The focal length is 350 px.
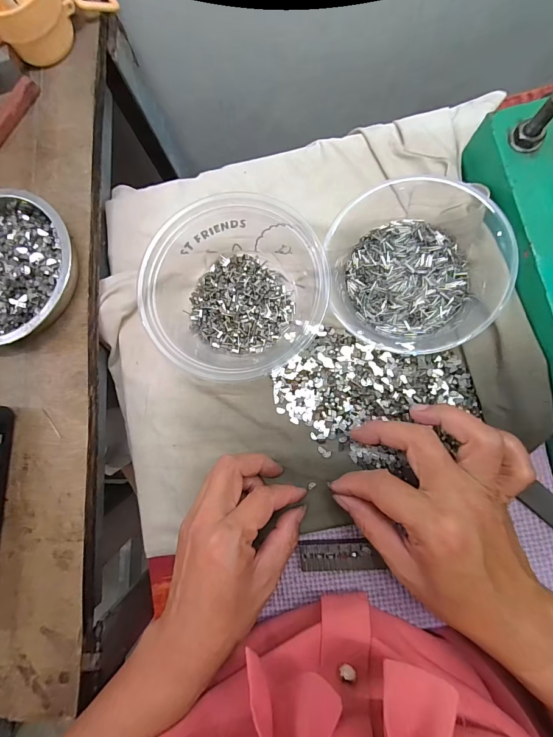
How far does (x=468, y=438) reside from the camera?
0.690 feet

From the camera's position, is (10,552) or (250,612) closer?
(250,612)

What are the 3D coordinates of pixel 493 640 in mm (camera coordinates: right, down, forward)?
(115, 144, 202)

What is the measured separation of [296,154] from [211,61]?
23.3 centimetres

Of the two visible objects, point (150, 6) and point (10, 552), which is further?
point (150, 6)

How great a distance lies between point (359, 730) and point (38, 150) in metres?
0.464

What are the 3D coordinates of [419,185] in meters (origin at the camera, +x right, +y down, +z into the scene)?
(0.118, -0.153, 0.290)

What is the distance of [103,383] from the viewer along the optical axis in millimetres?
332

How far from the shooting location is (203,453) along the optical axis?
0.941ft

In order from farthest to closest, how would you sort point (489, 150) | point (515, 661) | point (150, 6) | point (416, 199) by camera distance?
point (150, 6) → point (416, 199) → point (489, 150) → point (515, 661)

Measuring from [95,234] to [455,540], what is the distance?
0.337 metres

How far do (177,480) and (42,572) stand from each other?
0.375 ft

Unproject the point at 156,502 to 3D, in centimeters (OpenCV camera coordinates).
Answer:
(-10.0, 11.0, 29.3)

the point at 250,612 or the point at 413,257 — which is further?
the point at 413,257

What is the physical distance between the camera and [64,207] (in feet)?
0.929

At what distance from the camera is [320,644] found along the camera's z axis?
235mm

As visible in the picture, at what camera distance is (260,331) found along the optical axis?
0.293m

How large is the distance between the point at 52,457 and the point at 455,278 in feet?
1.100

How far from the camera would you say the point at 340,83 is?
0.441 metres

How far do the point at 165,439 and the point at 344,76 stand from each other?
0.489 meters

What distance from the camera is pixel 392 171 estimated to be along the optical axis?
0.986 feet

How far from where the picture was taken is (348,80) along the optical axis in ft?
1.438

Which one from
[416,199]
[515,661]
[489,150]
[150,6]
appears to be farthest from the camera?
[150,6]
